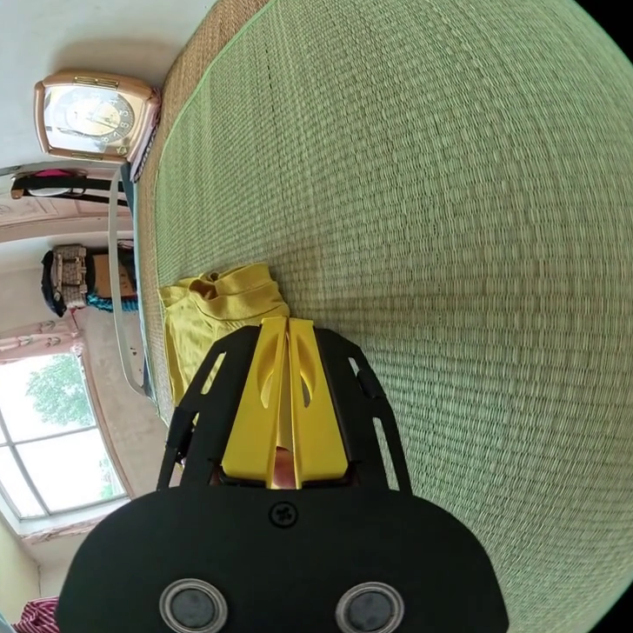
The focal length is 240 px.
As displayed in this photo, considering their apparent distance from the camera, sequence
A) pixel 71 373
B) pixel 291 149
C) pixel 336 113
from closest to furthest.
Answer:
pixel 336 113 < pixel 291 149 < pixel 71 373

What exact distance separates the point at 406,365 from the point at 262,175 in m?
0.184

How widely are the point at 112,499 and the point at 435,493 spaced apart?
405.0cm

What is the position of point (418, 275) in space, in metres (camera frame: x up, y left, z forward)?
(0.021, -0.052, 0.117)

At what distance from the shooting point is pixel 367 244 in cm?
13.4

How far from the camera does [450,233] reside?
103 mm

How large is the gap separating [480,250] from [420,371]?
0.067 metres

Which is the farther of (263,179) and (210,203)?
(210,203)

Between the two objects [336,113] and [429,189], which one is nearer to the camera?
[429,189]

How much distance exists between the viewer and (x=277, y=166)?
173 mm

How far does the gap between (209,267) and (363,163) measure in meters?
0.220

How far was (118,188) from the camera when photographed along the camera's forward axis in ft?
2.132

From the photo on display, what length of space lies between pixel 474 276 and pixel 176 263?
1.380ft

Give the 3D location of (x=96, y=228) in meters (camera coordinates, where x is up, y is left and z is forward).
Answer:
(0.651, 1.521, 1.202)

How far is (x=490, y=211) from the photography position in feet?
0.288

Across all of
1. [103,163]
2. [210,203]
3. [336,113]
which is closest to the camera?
[336,113]

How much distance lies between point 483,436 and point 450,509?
5.7 cm

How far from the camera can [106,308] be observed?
183.1cm

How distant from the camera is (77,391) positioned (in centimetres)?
179.5

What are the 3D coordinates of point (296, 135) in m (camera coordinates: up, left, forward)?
(0.135, 0.012, 0.154)

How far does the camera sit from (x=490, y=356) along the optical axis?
0.096 m

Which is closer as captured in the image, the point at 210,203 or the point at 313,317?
the point at 313,317

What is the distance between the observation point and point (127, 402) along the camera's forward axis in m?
2.125
